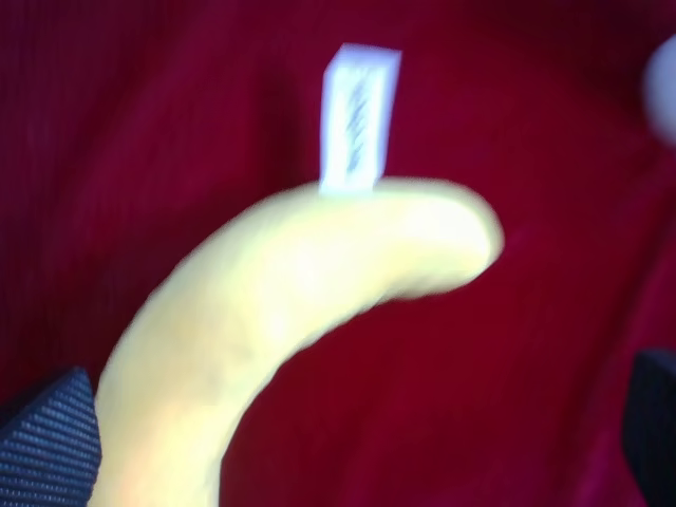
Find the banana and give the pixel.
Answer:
(286, 318)

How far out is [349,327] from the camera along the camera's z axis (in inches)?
10.36

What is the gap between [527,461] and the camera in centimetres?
28.7

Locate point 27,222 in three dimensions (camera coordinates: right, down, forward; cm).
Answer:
(-10.8, -1.1, 22.4)

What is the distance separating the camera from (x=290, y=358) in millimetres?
254

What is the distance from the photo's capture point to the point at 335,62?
266 millimetres

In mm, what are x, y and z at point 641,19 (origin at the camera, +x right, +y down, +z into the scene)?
(150, -118, 325)

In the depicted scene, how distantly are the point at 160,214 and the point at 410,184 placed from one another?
10.5cm

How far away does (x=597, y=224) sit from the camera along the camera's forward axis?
309 millimetres

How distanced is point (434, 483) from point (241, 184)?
14.7 cm

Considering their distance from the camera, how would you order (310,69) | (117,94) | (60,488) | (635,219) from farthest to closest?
(635,219) > (310,69) > (117,94) > (60,488)

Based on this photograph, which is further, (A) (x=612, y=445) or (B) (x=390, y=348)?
(A) (x=612, y=445)

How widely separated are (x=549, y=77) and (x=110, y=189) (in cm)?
20.3

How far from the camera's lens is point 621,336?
0.310 meters

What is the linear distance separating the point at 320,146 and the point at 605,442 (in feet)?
0.621

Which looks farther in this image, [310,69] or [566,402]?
[566,402]

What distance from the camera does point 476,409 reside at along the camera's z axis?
281 mm

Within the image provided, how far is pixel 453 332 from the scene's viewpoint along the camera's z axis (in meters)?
0.280
